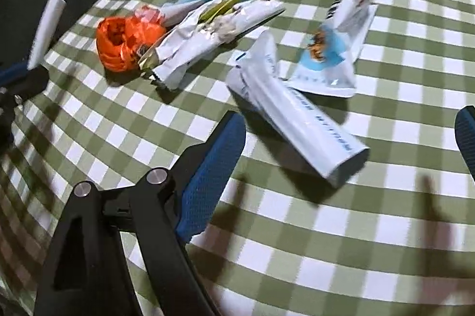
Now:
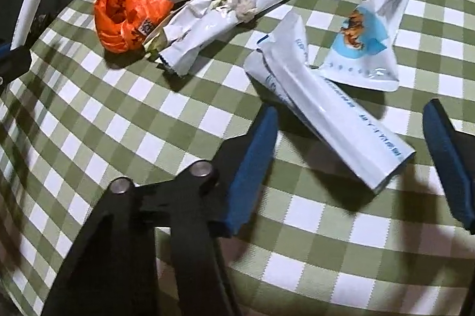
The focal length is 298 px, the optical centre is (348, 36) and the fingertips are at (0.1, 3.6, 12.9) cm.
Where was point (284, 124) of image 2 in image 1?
[258, 129]
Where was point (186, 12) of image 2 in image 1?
[175, 35]
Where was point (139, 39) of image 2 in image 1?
[136, 60]
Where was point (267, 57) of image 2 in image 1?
[244, 72]
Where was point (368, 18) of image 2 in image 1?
[329, 34]
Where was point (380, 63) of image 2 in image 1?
[339, 73]
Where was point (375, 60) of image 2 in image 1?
[336, 71]
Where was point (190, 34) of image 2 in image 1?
[179, 54]
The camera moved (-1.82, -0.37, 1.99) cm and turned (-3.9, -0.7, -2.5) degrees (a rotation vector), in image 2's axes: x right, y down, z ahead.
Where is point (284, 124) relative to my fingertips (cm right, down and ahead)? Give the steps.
Same point in image 1: (258, 129)
Lens distortion: too large to triangulate
Depth by eye ~ 13.5 cm
Right of the camera ~ -3.0 cm
Down from the camera ~ 4.2 cm
Offset = (right, down, depth) - fingertips = (-3.0, 4.2, 13.5) - (0.1, 3.6, 12.9) = (-3.1, 0.6, 0.6) cm
Between the fingers? maybe
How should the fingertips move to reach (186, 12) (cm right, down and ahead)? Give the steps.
Same point in image 1: (175, 35)
Lens distortion: too large to triangulate
Depth by eye ~ 16.3 cm
Right of the camera ~ -10.0 cm
Down from the camera ~ -1.5 cm
Offset = (right, down, depth) - fingertips = (-10.0, -1.5, 16.3) - (0.1, 3.6, 12.9) = (-10.1, -5.1, 3.4) cm
Between the fingers? no
